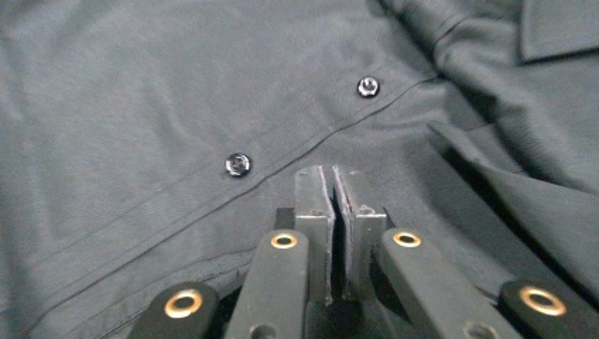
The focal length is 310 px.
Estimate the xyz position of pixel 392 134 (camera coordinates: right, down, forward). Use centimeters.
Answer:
(4.5, -1.7, 14.9)

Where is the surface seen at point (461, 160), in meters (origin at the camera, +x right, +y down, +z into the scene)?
(0.070, -0.004, 0.132)

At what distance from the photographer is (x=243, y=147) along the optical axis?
153 millimetres

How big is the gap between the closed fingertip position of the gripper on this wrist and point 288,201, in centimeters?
2.0

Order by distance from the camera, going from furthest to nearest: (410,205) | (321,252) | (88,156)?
(88,156) → (410,205) → (321,252)

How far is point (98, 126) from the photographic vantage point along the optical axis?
0.164 metres

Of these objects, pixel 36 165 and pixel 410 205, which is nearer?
pixel 410 205

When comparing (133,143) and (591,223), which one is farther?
(133,143)

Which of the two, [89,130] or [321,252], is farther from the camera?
[89,130]

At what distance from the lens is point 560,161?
0.423 ft

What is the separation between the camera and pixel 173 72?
0.573 ft

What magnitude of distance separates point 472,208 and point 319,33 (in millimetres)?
123

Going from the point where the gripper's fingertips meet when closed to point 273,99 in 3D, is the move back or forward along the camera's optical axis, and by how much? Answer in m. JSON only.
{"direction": "forward", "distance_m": 0.050}

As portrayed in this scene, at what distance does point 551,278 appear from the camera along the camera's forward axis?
9.5cm

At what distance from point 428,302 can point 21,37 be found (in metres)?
0.268

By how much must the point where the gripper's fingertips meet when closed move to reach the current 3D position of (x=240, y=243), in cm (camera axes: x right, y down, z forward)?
(-3.1, 2.2, 0.6)

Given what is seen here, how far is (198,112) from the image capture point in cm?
16.3

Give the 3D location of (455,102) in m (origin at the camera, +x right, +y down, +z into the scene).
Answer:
(0.079, -0.034, 0.154)

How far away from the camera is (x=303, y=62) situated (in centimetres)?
17.0

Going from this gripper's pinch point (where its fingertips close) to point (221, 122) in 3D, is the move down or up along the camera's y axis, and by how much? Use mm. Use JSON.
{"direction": "up", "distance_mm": 31}

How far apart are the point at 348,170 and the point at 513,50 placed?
0.108 metres

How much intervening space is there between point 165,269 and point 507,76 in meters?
0.176

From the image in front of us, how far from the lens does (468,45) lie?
0.155 m

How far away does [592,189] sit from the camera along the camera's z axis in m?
0.101

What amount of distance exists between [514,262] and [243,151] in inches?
4.64

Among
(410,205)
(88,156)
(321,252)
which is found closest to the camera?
(321,252)

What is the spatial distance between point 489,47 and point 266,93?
4.52 inches
